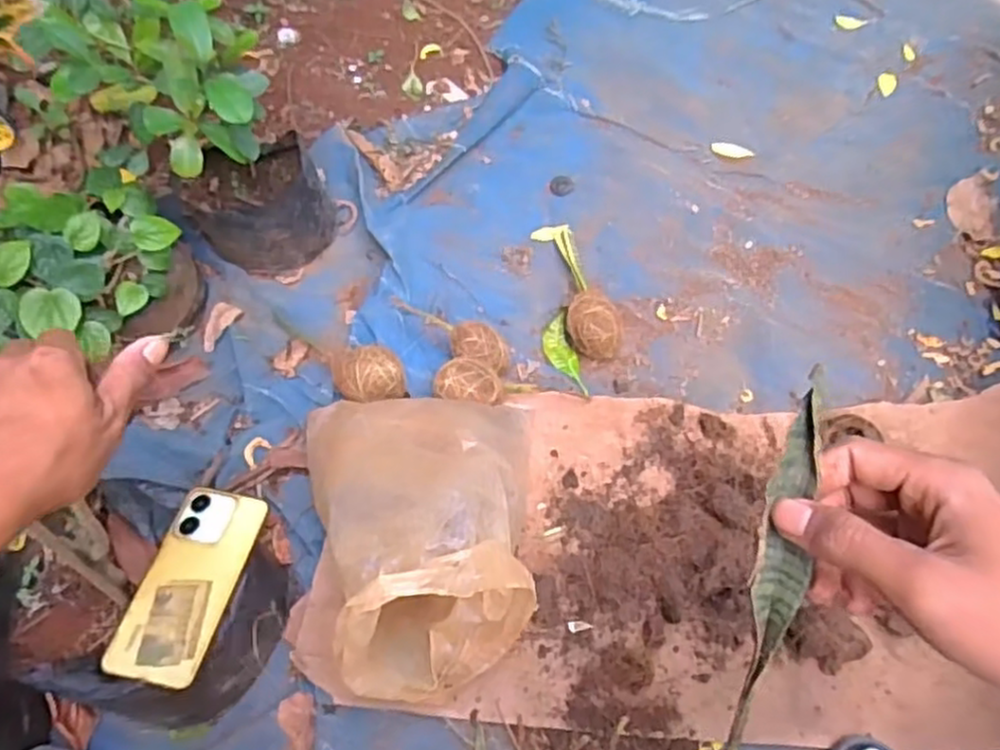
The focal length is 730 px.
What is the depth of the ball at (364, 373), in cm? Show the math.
Edges: (331, 373), (404, 373)
Real size across the line of sight ~ 8.6 cm
Size in pixels = 404 - 331 = 73 px
Distance = focal length * real size / size in pixels = 730 * 8.6 / 73 = 86.0 cm
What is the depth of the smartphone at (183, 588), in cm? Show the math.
Edges: (228, 492), (142, 681)
Real size across the line of sight ~ 18.0 cm
Size in pixels = sqrt((228 - 142)**2 + (681 - 492)**2) = 208 px
Distance = focal length * real size / size in pixels = 730 * 18.0 / 208 = 63.2 cm
